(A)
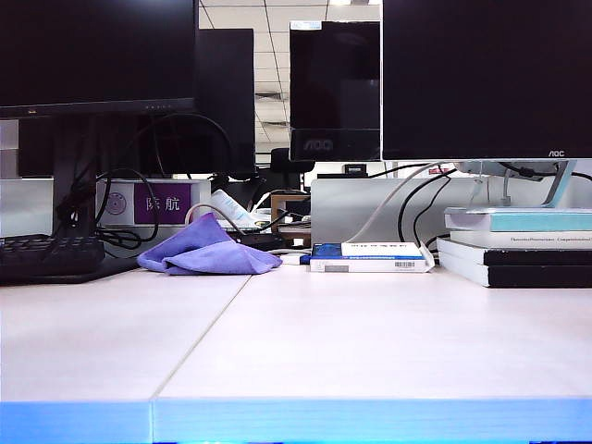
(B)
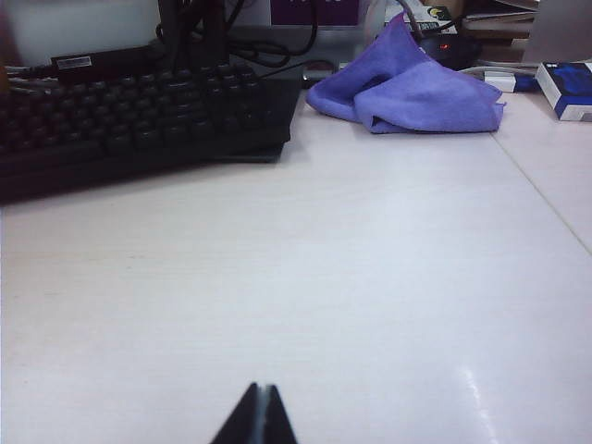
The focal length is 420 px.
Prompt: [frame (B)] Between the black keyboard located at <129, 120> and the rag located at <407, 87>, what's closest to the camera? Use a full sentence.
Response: Between the black keyboard located at <129, 120> and the rag located at <407, 87>, the one closer to the camera is the black keyboard.

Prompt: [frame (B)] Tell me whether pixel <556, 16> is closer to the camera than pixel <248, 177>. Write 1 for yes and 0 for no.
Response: 0

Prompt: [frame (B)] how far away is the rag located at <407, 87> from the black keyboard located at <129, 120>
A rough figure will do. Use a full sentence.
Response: The 3D distance between the black keyboard located at <129, 120> and the rag located at <407, 87> comes to 299 mm.

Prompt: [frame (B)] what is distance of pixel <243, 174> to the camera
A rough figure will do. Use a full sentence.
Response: The range from the camera to pixel <243, 174> is 396 mm.

